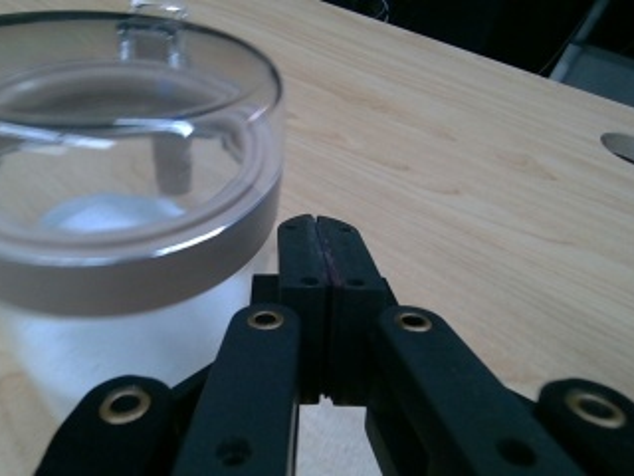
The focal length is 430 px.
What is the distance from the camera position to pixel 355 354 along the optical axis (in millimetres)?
81

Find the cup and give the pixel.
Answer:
[82,149]

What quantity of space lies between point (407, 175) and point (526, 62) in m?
1.531

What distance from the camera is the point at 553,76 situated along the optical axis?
1425mm

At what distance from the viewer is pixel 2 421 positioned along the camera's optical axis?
13.0 cm

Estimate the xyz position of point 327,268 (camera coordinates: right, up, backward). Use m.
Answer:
(0.002, -0.006, -0.089)

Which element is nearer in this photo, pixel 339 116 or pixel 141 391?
pixel 141 391

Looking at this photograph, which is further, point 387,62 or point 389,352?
point 387,62

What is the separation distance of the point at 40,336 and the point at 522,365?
0.621ft

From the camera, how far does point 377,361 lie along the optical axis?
0.246 ft

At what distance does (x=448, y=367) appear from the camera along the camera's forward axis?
2.48 inches

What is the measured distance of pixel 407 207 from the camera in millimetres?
245

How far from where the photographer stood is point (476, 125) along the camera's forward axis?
327mm

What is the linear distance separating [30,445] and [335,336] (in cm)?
11.4

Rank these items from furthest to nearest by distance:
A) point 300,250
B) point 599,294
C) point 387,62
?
point 387,62 → point 599,294 → point 300,250

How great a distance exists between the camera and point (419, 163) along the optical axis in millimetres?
279

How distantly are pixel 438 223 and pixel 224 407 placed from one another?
0.203m

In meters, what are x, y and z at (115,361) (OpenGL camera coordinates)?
(-0.071, -0.044, -0.145)
